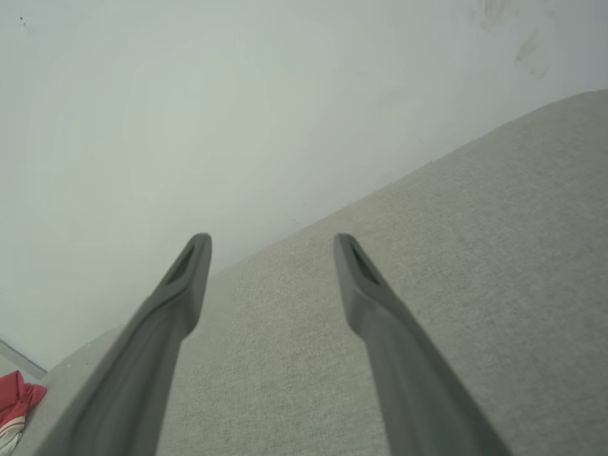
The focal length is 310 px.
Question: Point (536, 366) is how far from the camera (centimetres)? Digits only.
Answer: 18.8

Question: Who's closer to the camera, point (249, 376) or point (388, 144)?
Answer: point (249, 376)

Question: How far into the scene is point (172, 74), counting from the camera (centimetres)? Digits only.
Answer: 50.9

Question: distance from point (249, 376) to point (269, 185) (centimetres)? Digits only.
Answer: 39.7

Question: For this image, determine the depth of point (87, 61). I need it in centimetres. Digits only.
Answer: 49.0

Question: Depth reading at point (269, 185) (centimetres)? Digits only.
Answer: 61.2

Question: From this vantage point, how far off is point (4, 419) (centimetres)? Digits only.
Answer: 42.3

